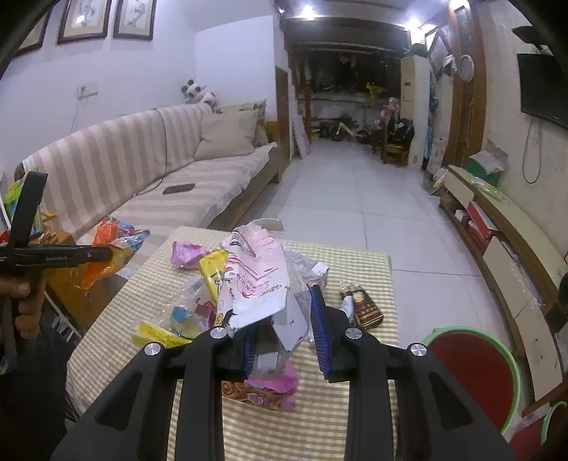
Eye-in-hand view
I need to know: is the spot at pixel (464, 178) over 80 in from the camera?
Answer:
no
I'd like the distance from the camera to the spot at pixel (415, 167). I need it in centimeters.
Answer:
262.0
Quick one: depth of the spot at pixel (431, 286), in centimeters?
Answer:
93.6
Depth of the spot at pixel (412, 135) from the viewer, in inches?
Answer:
93.0
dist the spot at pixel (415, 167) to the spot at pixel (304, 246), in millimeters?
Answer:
2993
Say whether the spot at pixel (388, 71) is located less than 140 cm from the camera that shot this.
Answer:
no
